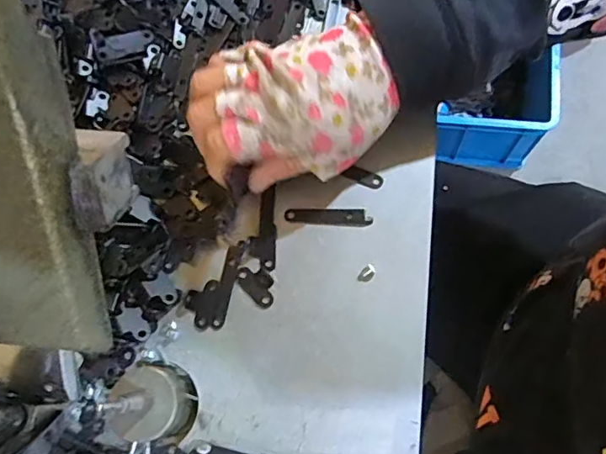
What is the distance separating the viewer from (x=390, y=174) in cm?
33.6

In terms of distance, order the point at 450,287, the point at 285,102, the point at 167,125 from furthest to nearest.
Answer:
the point at 450,287, the point at 167,125, the point at 285,102

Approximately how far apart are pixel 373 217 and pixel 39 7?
272mm

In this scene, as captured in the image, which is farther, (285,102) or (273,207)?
(273,207)

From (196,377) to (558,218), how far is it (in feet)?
1.18

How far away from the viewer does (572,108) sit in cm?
109.3

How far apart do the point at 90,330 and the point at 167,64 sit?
24.2 centimetres

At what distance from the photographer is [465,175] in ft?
1.79

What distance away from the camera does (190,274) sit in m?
0.33

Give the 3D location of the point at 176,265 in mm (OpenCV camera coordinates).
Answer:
(-78, 24, 337)

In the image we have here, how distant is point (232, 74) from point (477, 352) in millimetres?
366

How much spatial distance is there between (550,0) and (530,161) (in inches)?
37.53

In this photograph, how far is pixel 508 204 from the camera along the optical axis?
0.51 meters

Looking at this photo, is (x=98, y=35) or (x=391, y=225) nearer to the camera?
(x=391, y=225)

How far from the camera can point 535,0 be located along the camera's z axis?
28.2 centimetres

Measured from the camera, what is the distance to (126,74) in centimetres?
36.3

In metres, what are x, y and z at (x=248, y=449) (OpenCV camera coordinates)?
(-0.030, 0.123, 0.301)

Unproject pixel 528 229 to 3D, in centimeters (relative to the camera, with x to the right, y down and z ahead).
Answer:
(20.9, 0.3, 48.9)

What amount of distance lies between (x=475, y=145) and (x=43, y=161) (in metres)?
1.13

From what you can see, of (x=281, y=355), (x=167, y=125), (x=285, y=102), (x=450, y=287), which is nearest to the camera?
(x=285, y=102)

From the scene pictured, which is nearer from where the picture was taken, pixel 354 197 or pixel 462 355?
pixel 354 197

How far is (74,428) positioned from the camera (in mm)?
309

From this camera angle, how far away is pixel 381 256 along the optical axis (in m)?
0.32
